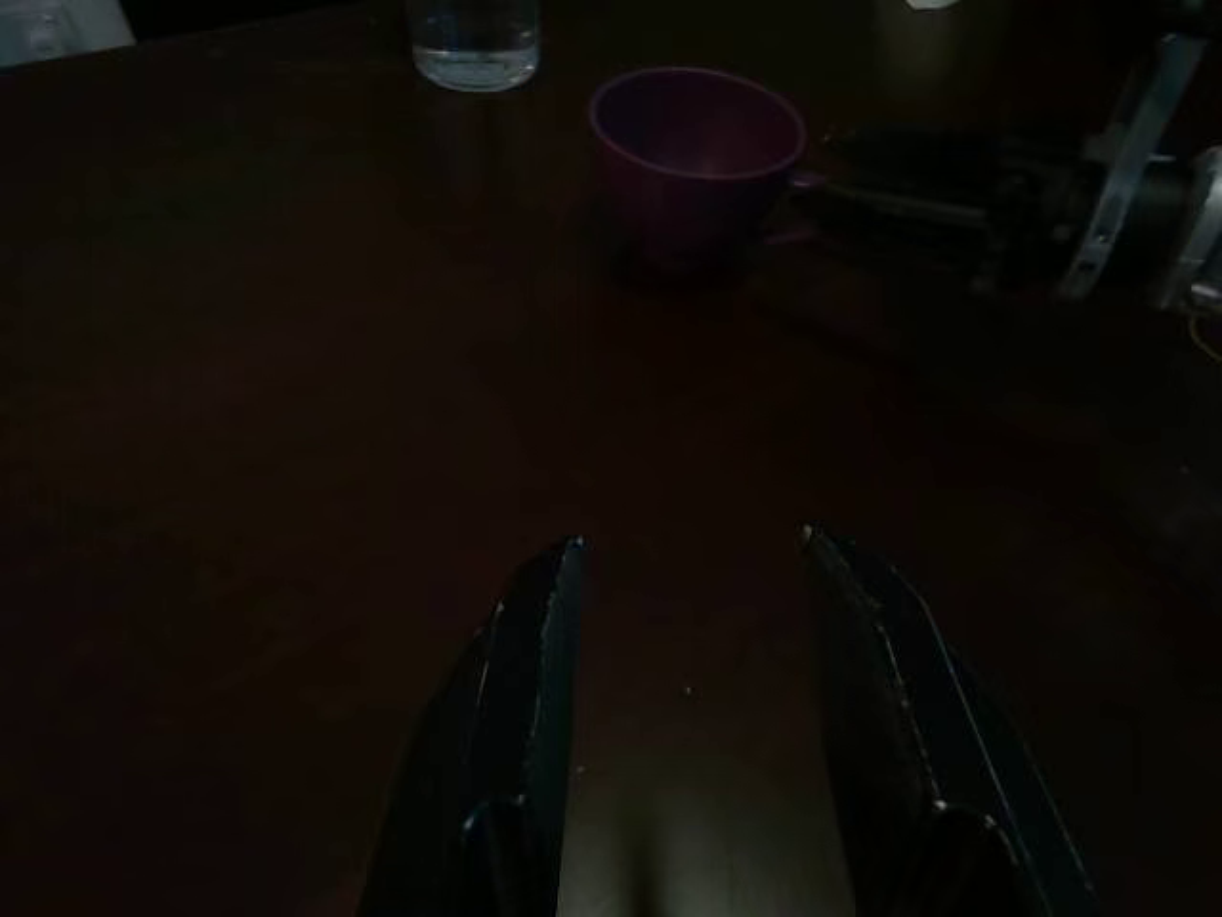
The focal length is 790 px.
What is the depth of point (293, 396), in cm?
30.8
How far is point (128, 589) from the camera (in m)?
0.252
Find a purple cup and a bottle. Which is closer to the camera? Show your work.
Purple cup: pixel (701, 148), depth: about 37.9 cm
Bottle: pixel (472, 46), depth: about 44.6 cm
Compare the depths: 37.9 < 44.6
Answer: purple cup
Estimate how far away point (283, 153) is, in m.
0.412
